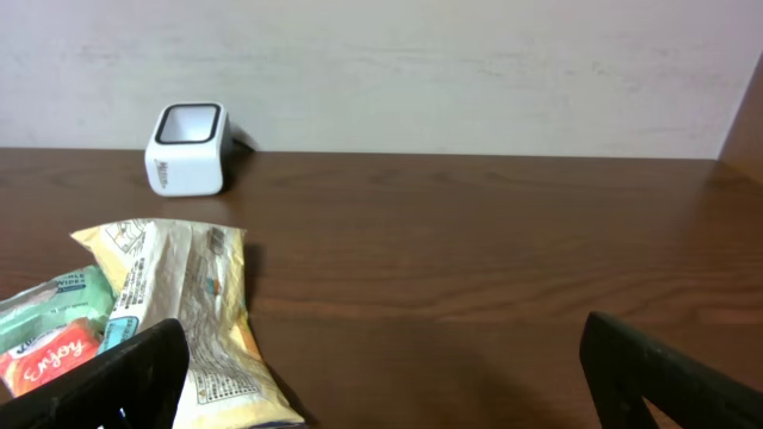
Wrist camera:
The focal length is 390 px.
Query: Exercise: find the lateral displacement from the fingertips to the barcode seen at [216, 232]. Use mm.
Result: 137 to the left
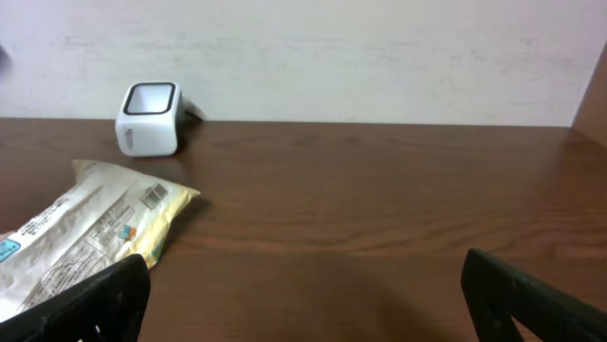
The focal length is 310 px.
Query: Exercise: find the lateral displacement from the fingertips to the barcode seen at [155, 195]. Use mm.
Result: 141 to the left
